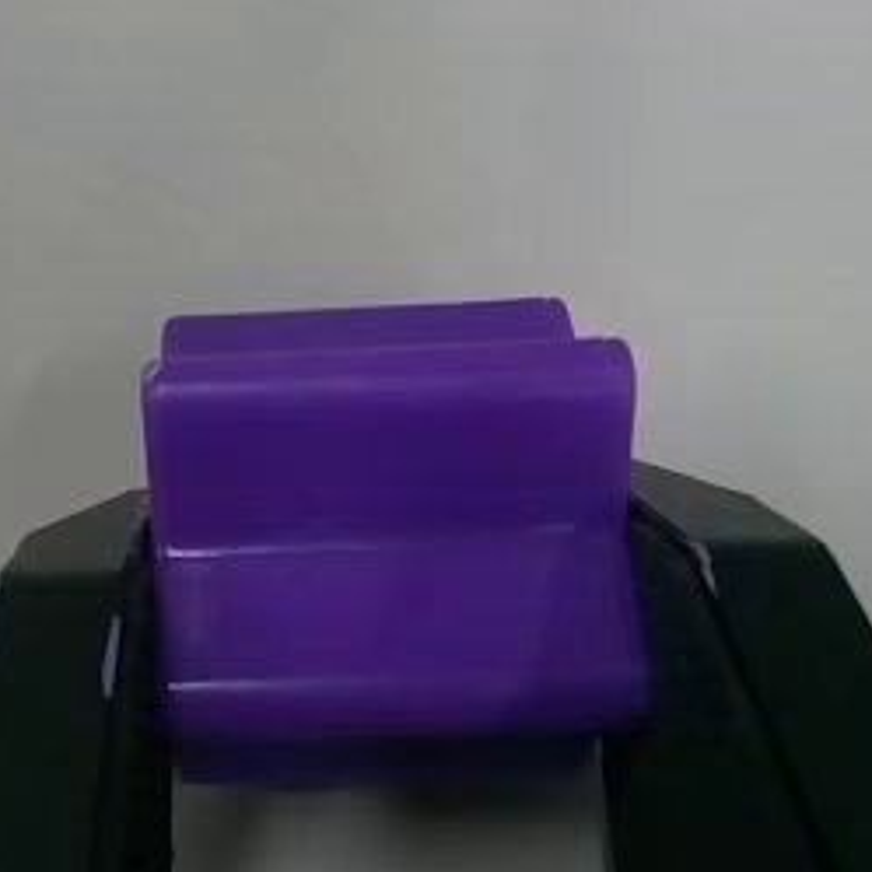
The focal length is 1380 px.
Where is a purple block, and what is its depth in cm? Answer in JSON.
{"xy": [386, 516], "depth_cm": 8.4}
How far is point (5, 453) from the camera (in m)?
0.110
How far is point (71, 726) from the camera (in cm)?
6.7
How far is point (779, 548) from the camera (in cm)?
7.5
